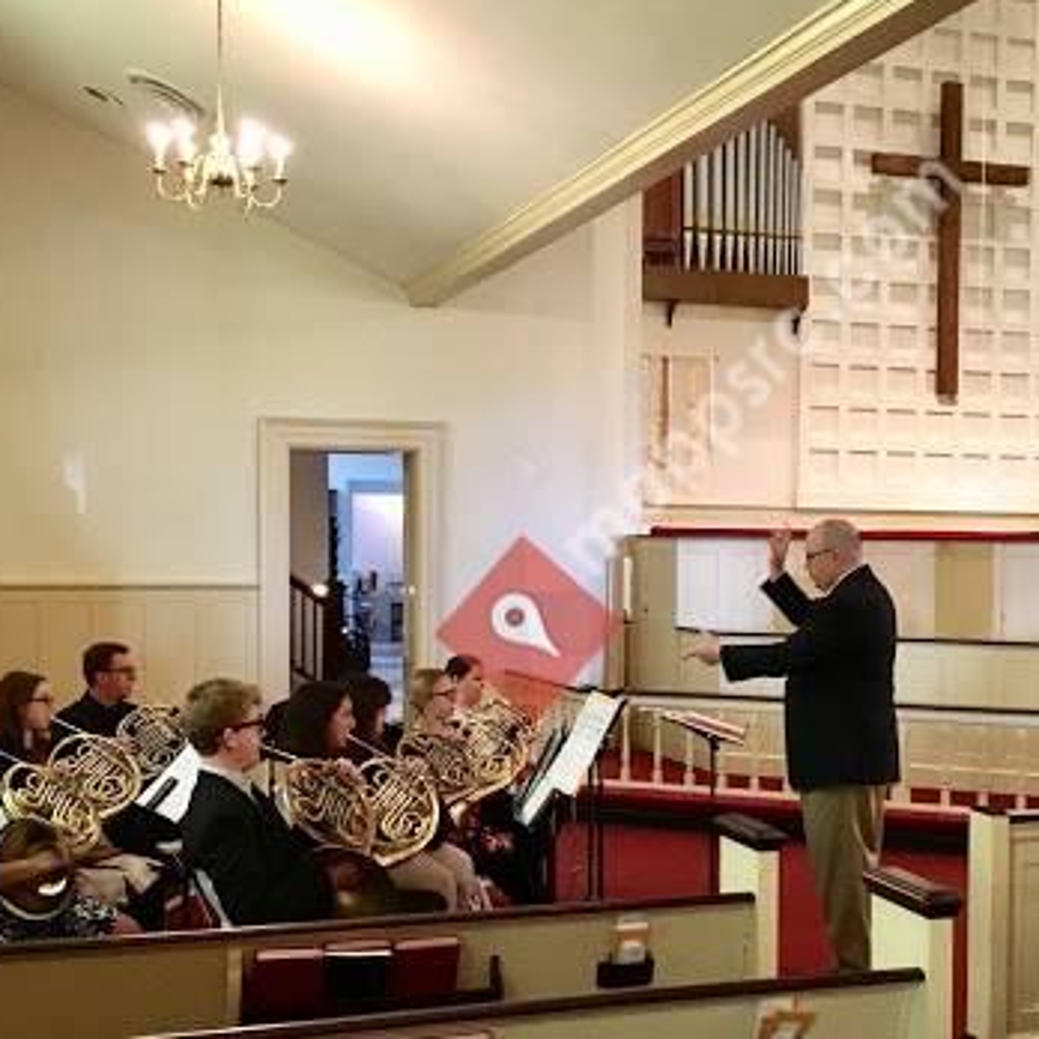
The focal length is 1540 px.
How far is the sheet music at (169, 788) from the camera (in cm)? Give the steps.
Edges: (193, 746), (151, 813)
Actual size ≈ 21.8 cm
Size in the image = √((193 − 151)² + (813 − 746)²) = 79 px
Depth = focal length × actual size / size in the image = 1540 × 21.8 / 79 = 425.0 cm
